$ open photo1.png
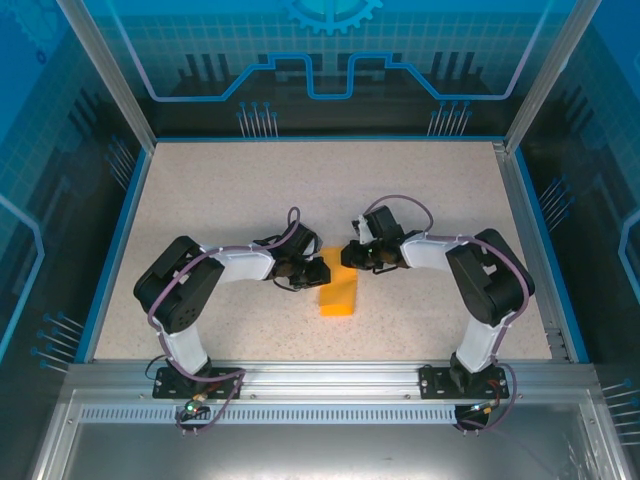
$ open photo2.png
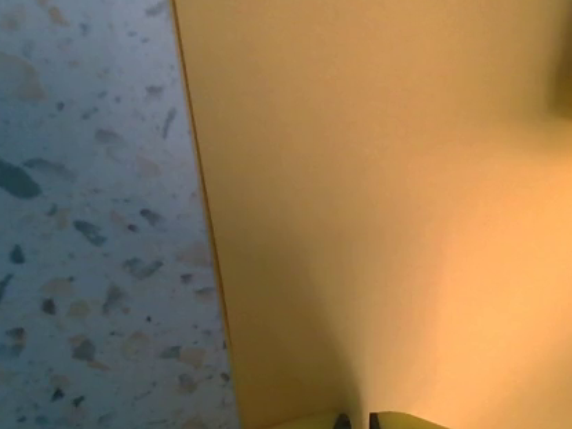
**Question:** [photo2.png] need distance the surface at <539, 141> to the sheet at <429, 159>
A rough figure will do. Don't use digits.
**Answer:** Three centimetres.

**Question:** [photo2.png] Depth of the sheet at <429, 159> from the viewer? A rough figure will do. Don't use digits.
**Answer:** Eight centimetres.

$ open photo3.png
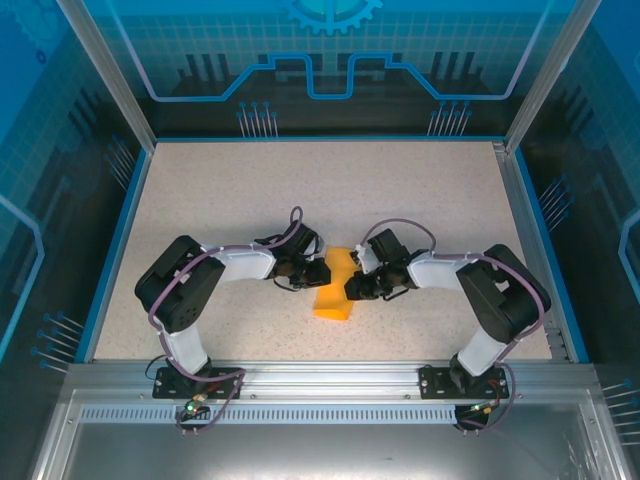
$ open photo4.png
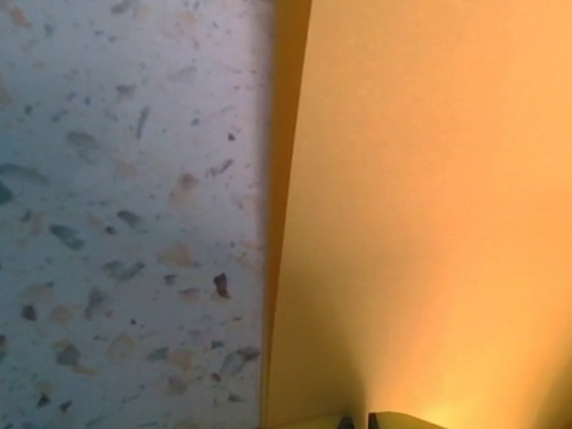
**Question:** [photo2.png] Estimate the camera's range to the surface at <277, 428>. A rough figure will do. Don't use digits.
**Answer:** Eight centimetres.

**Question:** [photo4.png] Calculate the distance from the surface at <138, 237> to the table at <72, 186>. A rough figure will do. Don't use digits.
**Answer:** One centimetre.

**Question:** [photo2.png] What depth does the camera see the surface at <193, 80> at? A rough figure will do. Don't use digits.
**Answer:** Seven centimetres.

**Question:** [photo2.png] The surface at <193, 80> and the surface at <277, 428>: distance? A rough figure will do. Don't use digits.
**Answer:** Five centimetres.

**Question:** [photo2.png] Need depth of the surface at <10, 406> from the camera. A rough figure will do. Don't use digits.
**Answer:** Six centimetres.

